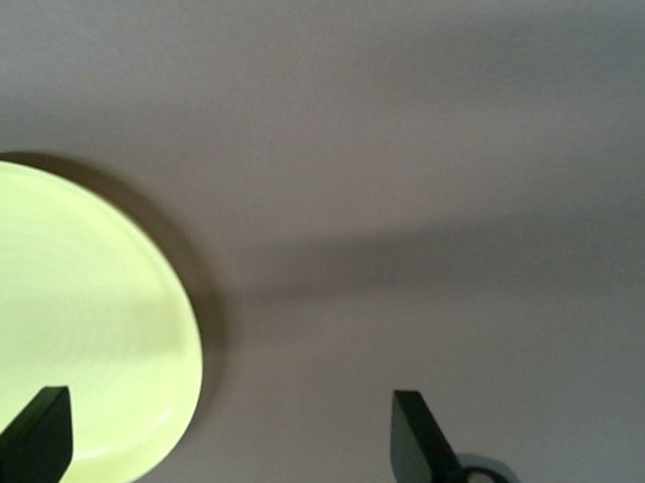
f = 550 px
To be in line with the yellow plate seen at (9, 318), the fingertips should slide 118 mm left.
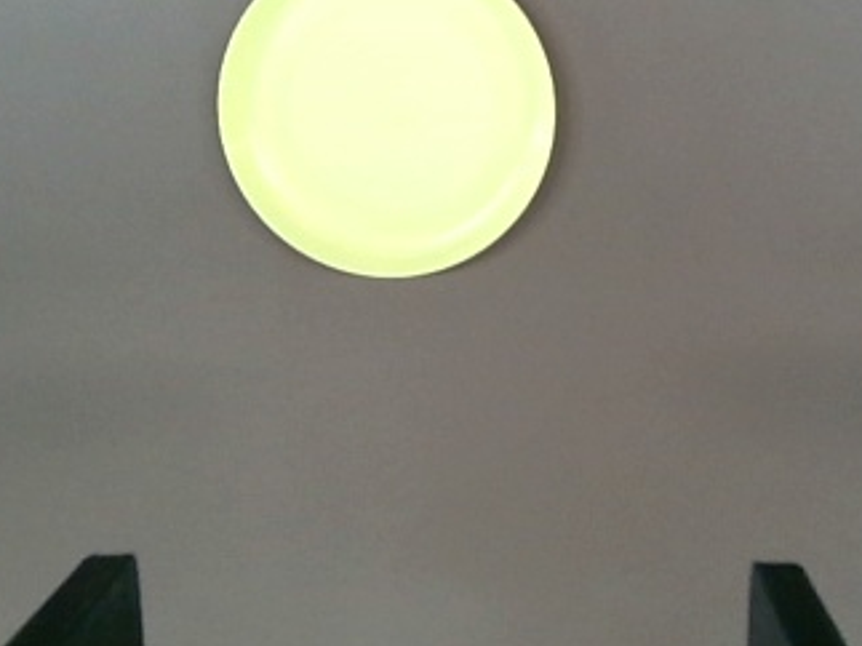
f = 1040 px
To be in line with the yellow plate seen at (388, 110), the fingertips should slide 61 mm left.
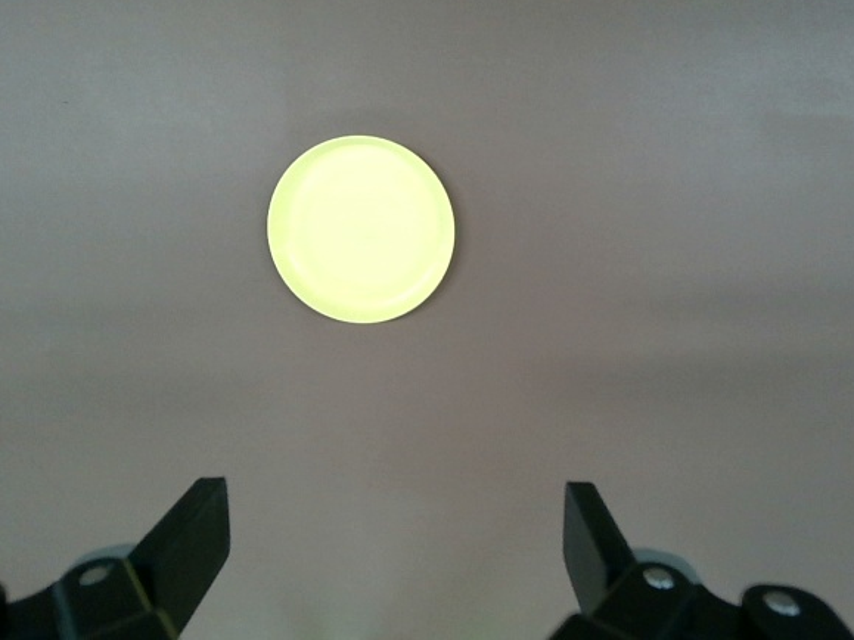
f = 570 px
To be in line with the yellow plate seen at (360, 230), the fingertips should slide 66 mm left.
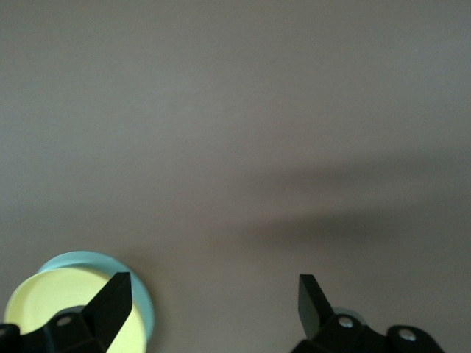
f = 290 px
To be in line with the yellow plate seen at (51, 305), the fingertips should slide 235 mm left.
